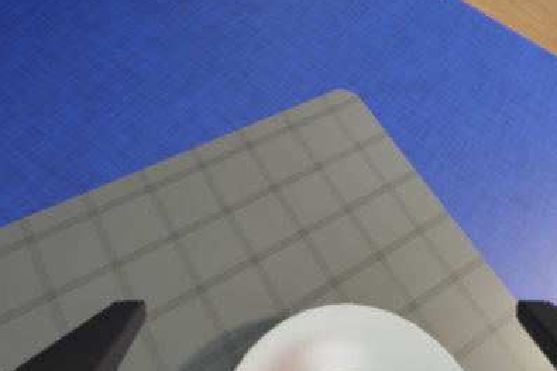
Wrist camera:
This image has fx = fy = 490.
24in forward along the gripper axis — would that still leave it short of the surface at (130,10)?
nope
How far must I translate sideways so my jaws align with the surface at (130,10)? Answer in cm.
15.4 left
